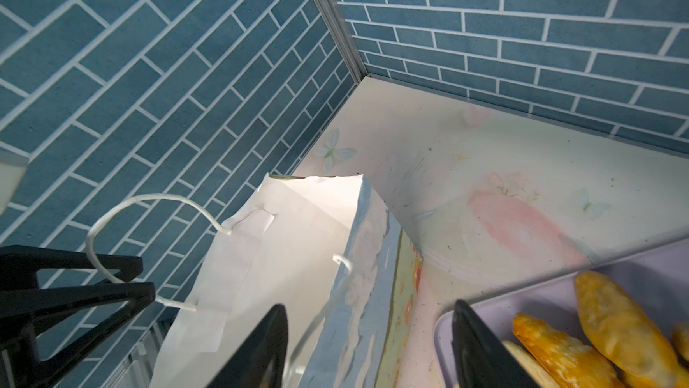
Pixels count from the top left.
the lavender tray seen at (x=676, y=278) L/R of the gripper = right
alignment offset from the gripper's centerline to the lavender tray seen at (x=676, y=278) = right: 14.8 inches / down: 6.5 inches
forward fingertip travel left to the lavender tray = 6.2 inches
